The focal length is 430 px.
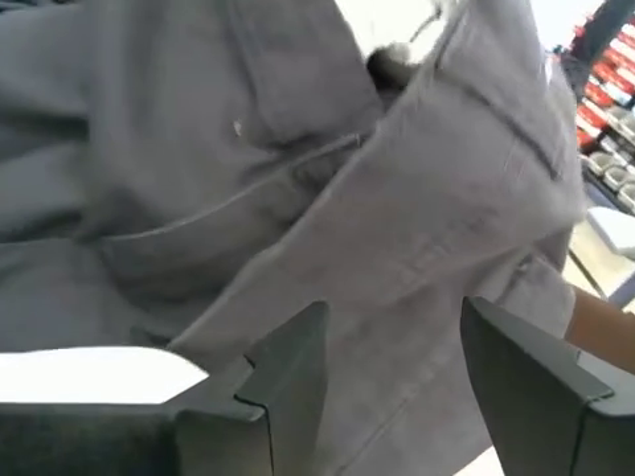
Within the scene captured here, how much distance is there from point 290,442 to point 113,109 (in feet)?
0.537

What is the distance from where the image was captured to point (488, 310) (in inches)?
3.56

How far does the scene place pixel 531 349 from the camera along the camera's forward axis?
7.1 cm

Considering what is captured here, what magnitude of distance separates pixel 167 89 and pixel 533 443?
179mm

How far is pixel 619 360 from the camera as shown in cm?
61.5

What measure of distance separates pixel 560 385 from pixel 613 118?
4.230 m

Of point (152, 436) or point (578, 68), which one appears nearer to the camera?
point (152, 436)

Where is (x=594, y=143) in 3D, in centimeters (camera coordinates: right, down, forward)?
(243.6, -83.3, 353.7)

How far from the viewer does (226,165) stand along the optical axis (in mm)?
180

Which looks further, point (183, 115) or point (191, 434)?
point (183, 115)

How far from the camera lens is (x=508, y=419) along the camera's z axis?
76 mm

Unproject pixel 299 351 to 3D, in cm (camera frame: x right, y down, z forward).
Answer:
(-0.3, 2.0, 7.5)

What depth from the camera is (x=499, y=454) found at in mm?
81

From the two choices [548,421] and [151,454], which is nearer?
[151,454]

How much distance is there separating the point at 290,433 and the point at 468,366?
4.6 centimetres

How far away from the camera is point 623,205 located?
303.1cm

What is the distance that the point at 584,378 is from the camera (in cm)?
6.0

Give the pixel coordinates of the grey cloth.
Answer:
(328, 172)
